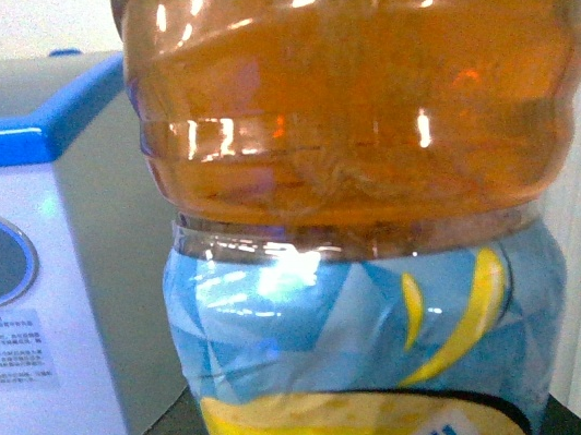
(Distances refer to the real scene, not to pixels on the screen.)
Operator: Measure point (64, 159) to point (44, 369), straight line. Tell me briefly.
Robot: 0.155 metres
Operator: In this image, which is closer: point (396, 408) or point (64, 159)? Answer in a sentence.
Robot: Point (396, 408) is nearer.
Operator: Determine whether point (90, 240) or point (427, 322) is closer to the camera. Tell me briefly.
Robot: Point (427, 322), it seems.
